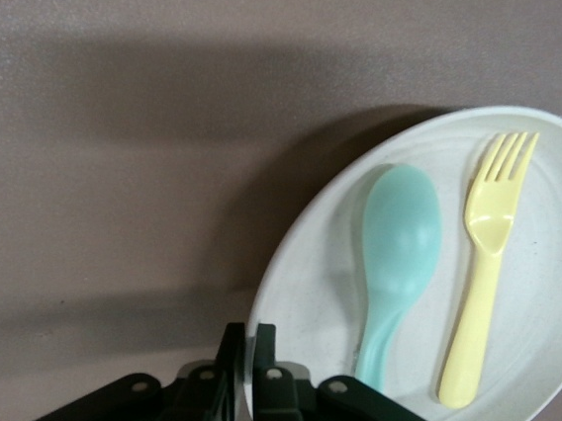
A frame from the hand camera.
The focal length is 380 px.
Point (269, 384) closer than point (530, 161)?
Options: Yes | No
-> Yes
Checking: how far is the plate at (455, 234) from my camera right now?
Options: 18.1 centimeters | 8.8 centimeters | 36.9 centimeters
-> 18.1 centimeters
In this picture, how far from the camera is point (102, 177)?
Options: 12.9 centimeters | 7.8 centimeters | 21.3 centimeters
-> 12.9 centimeters
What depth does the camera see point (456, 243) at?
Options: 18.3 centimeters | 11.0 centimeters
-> 18.3 centimeters
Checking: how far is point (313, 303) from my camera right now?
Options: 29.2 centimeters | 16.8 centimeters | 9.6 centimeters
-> 16.8 centimeters
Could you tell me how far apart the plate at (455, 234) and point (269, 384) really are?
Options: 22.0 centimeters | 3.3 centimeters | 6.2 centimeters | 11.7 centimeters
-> 11.7 centimeters
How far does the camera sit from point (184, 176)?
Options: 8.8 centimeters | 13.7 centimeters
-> 13.7 centimeters
